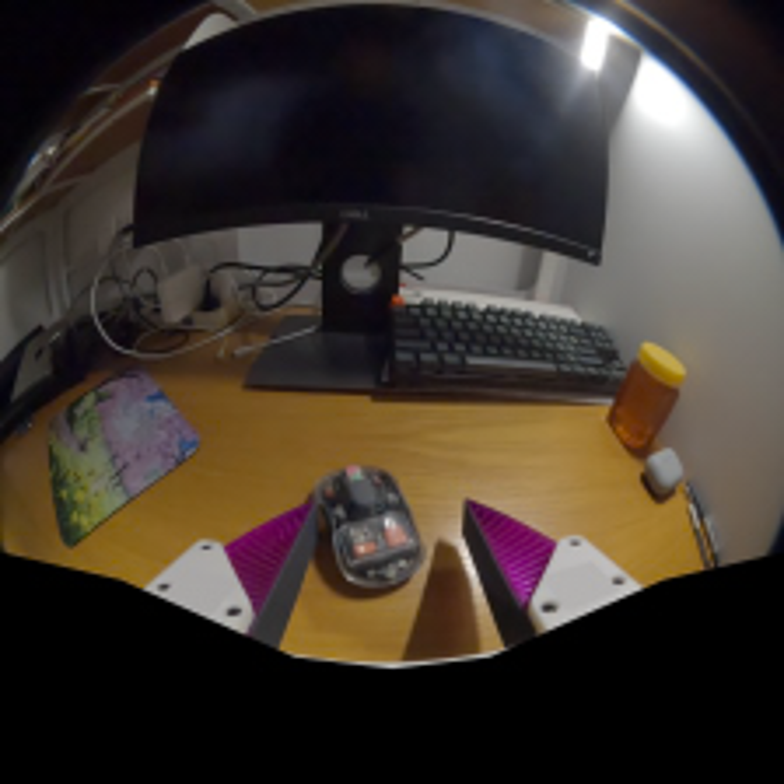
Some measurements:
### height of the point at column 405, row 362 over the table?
~4.7 cm

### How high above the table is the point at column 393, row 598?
~0.0 cm

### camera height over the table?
~20.4 cm

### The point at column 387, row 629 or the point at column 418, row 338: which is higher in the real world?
The point at column 418, row 338

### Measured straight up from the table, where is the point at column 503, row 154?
~27.2 cm

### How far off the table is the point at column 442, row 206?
~20.1 cm

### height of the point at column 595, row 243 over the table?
~20.4 cm

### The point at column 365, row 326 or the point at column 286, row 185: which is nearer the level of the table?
The point at column 365, row 326

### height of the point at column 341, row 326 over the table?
~2.5 cm

